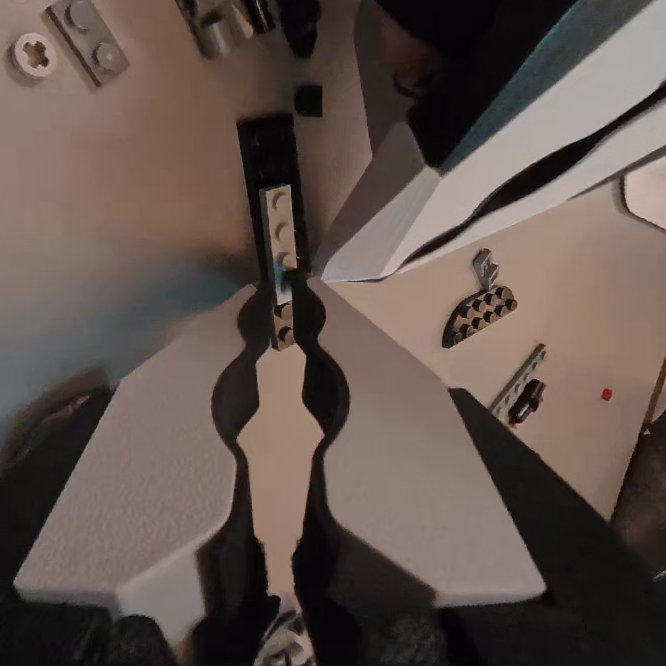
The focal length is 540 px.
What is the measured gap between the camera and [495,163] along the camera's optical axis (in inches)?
4.18

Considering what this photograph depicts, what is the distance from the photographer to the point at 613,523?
46.3 cm

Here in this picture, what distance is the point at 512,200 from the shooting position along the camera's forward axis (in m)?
0.132

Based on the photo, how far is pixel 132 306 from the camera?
0.128 meters

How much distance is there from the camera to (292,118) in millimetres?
144

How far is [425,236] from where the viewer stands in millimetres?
127

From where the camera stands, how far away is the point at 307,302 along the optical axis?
4.80 inches

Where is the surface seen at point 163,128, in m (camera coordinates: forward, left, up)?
(0.123, 0.040, 0.047)

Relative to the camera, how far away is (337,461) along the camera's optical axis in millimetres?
81

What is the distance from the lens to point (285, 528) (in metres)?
0.190
